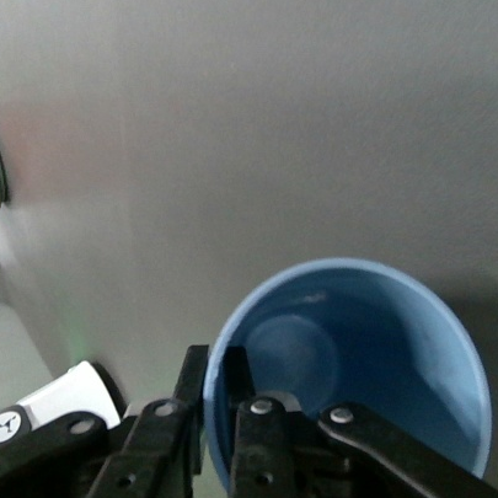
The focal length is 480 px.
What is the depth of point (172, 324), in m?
0.378
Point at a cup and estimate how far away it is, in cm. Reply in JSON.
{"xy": [346, 381], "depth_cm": 19.5}
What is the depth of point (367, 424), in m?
0.109
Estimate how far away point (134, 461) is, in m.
0.091
